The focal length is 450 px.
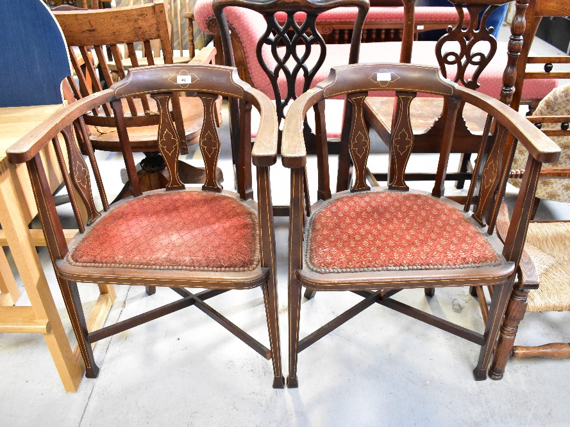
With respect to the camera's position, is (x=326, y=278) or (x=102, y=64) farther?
(x=102, y=64)

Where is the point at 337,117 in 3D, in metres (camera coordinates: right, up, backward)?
(0.32, 0.58, -2.70)

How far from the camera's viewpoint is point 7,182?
3.72 ft

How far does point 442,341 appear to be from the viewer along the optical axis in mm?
1563

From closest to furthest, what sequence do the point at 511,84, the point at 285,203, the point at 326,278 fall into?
the point at 326,278 < the point at 511,84 < the point at 285,203

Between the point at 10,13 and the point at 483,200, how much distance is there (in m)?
1.54

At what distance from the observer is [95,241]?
4.10 feet

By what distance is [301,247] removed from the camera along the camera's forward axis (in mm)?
1135

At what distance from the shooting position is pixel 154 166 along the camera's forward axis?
2.36 m

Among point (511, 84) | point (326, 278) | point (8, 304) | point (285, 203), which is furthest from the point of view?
point (285, 203)

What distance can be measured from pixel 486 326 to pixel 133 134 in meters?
1.58

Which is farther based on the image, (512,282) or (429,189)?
(429,189)

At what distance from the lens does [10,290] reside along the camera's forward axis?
1.75m

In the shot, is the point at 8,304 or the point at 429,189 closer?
the point at 8,304

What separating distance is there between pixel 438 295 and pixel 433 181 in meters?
0.97

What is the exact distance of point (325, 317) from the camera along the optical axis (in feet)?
5.52

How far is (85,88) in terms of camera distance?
5.76 feet

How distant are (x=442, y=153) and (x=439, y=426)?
0.82 meters

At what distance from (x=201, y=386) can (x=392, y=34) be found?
2884 mm

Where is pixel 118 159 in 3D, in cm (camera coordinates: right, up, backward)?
(-106, 35, -292)

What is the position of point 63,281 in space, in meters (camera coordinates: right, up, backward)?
(-0.61, -0.19, -1.25)

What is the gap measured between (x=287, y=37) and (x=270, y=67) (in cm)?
75

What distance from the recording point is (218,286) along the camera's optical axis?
1.16 m
